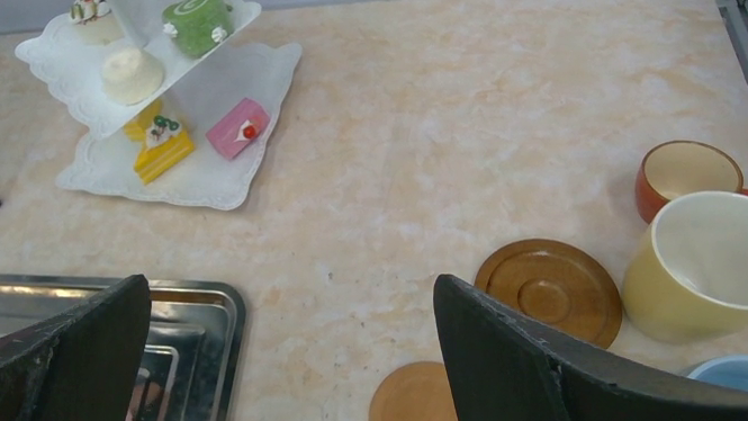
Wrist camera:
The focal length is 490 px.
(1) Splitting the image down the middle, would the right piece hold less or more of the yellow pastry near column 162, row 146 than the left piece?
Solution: less
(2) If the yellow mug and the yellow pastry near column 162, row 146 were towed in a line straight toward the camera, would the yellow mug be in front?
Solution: yes
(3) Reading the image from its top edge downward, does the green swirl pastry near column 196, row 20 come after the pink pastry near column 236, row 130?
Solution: no
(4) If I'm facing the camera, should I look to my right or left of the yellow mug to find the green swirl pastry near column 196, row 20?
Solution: right
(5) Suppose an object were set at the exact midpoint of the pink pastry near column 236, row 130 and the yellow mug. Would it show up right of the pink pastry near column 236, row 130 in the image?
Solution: yes
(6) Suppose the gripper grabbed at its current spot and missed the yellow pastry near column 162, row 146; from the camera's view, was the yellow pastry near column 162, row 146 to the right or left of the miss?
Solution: left
